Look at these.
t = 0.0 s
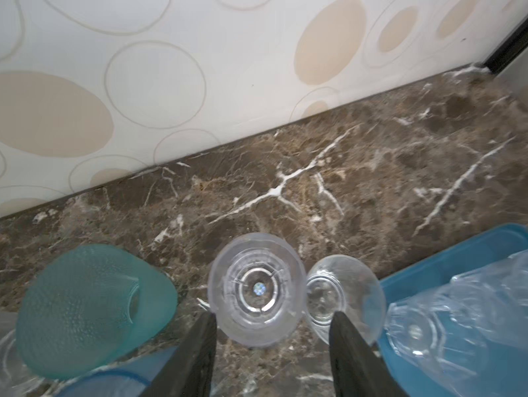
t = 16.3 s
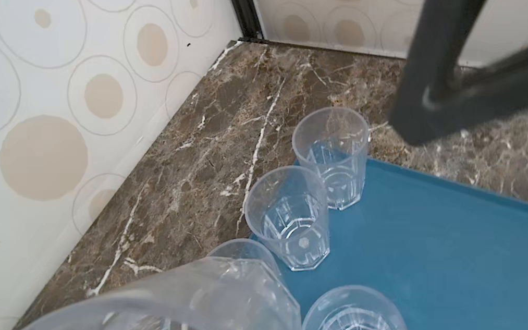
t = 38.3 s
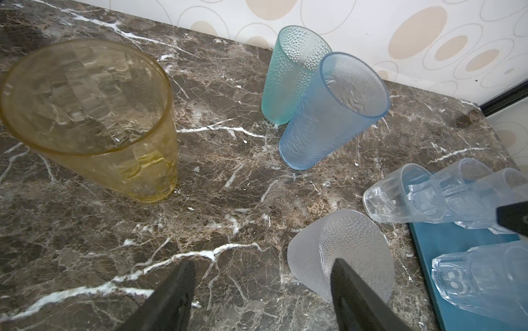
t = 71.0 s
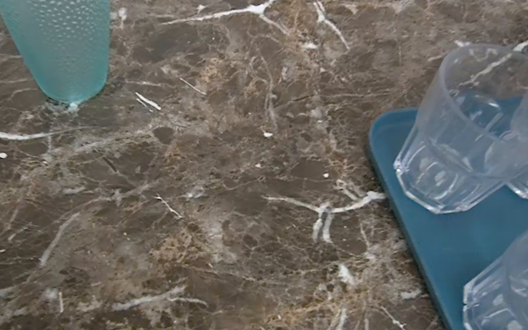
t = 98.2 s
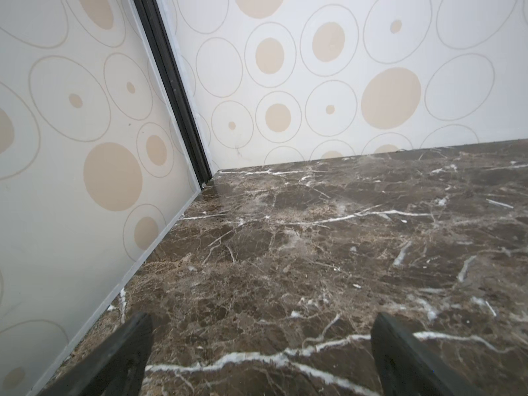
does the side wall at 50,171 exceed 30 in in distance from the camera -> No.
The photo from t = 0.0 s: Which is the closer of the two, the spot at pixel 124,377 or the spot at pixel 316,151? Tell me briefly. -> The spot at pixel 124,377, I think.
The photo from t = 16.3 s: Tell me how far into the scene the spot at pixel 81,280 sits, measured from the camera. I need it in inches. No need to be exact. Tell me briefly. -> The spot at pixel 81,280 sits about 19 in away.
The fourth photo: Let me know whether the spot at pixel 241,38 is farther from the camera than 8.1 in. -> Yes.
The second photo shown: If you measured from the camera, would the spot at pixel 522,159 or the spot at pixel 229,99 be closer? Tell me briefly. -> Should be the spot at pixel 522,159.
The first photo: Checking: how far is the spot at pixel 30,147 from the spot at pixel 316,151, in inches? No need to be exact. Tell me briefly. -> 14 in
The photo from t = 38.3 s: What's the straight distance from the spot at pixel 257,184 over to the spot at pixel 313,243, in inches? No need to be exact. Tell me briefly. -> Roughly 5 in.
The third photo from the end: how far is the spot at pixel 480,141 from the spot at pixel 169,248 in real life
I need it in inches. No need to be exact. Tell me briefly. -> Approximately 30 in.
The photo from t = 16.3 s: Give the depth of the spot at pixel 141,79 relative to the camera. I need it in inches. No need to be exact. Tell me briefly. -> I'd estimate 23 in.
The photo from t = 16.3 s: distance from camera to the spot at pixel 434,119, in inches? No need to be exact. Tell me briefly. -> That's 4 in.
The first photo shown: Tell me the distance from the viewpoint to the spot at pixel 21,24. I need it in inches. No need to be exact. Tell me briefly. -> It's 7 in away.
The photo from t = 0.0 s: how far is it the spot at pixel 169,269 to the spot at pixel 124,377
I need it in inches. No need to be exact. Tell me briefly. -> About 6 in, straight-line.
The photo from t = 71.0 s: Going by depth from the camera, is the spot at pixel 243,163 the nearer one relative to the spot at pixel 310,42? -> Yes.
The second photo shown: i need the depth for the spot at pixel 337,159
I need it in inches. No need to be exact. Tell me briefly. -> Looks like 18 in.
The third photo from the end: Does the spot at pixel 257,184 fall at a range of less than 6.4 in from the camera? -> No.
